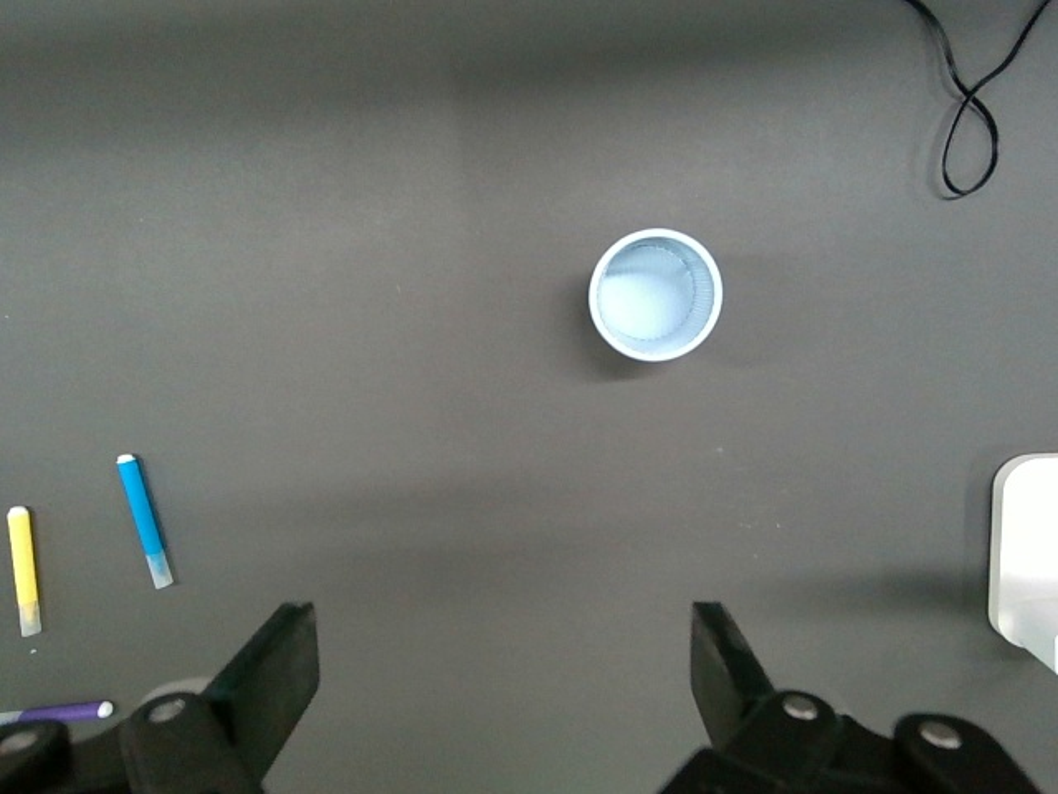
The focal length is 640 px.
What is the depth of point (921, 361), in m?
0.53
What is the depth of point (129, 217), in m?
0.56
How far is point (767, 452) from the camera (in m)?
0.55
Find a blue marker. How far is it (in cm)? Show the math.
Pixel: (129, 472)
Endpoints: (125, 456), (165, 585)
Size in the image = sqrt((165 - 125)^2 + (585 - 456)^2) = 135 px
True size ≈ 13.3 cm
Depth = focal length * true size / size in the image = 640 * 13.3 / 135 = 63.1 cm
